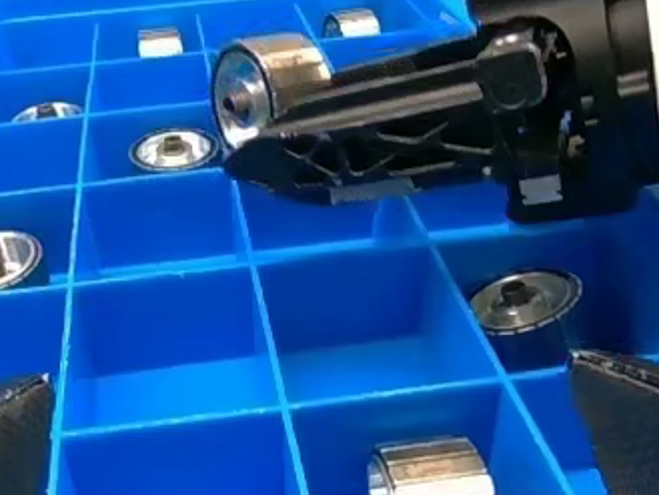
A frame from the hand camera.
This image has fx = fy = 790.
> What's the z-distance of the held roller near (265, 89) from the camera (centimeters)?
23.5 cm
> What's the z-distance of point (151, 355) from the camera (centimeters)?
22.6 cm
> What's the z-distance of point (535, 395) from the camera (centimeters)?
18.5 cm
